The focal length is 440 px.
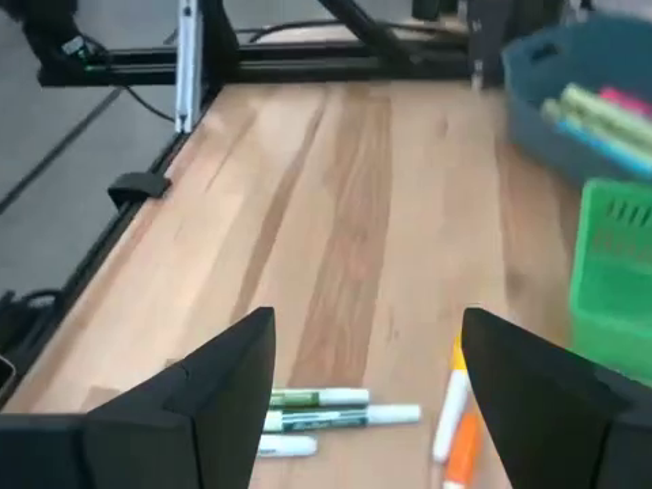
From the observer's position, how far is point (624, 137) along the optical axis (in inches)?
14.26

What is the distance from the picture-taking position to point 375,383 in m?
0.265

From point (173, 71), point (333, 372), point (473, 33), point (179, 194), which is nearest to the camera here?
point (333, 372)

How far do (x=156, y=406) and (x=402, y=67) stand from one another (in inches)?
19.79

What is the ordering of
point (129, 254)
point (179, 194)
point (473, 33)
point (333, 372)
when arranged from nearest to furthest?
point (333, 372)
point (129, 254)
point (179, 194)
point (473, 33)

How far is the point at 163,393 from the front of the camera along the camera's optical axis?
0.065m

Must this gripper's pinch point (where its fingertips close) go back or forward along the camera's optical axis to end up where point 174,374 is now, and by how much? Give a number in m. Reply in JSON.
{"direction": "back", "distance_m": 0.038}

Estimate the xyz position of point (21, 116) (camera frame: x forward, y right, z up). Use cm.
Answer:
(232.8, -162.1, 68.2)

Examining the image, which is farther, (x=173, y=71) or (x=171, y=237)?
(x=173, y=71)

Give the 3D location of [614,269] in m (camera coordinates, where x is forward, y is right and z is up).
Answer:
(0.298, 0.197, -0.017)

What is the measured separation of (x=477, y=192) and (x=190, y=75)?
33.2 cm

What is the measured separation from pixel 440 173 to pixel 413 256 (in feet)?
0.328

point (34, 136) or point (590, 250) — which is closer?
point (590, 250)

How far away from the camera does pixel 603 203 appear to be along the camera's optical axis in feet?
0.949

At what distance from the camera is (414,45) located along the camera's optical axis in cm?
51.0

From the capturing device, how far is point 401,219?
1.170 feet

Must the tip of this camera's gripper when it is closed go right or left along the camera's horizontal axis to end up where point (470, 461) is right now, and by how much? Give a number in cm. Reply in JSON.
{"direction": "right", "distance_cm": 6.4}

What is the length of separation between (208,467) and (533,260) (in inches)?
11.78

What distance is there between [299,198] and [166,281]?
0.131m

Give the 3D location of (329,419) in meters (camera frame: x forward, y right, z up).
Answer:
(0.248, 0.002, -0.099)

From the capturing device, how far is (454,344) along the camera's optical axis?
0.275 m

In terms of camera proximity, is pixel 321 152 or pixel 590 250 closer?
pixel 590 250

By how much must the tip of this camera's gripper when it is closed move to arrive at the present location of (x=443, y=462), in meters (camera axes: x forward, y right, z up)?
(0.122, 0.051, -0.096)

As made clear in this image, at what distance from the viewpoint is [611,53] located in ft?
1.279

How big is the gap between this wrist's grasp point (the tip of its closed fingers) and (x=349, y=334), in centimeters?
18.6

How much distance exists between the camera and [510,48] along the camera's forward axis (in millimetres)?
364

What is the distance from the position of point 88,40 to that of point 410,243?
53.6cm
